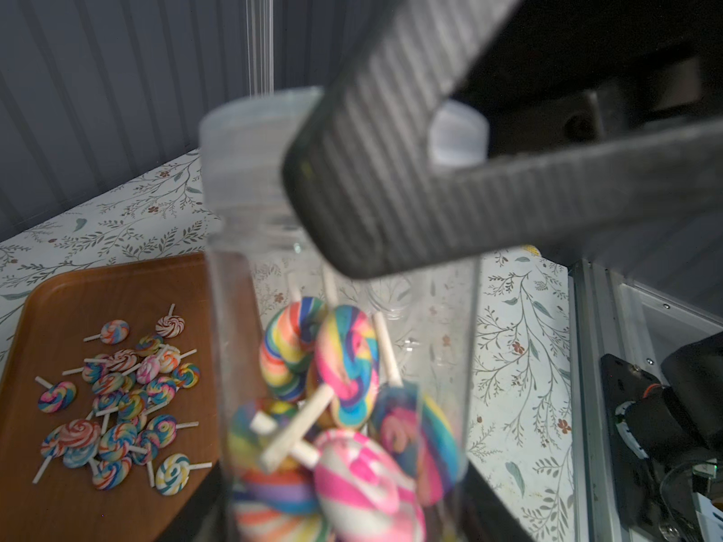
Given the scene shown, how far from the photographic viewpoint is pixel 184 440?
0.263 metres

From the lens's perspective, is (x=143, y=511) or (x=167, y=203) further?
(x=167, y=203)

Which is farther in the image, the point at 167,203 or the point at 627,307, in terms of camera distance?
the point at 627,307

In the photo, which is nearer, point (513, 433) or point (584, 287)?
point (513, 433)

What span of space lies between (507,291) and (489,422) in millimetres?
209

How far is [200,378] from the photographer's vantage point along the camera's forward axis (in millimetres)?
300

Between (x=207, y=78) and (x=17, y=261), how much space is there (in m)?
0.400

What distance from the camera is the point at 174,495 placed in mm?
238

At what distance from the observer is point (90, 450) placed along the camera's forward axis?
0.238 metres

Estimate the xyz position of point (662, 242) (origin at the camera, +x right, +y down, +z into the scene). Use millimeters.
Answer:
(486, -44, 533)

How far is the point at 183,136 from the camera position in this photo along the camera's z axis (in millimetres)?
540

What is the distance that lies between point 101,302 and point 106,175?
23.3 cm

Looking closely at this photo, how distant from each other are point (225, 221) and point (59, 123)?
0.505 meters

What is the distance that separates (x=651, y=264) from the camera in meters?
0.559

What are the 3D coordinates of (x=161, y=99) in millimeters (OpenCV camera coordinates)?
(-330, -266, 476)

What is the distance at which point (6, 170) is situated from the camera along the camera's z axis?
334 millimetres

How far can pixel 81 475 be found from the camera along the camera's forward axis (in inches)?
9.08

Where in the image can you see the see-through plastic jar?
(436,304)
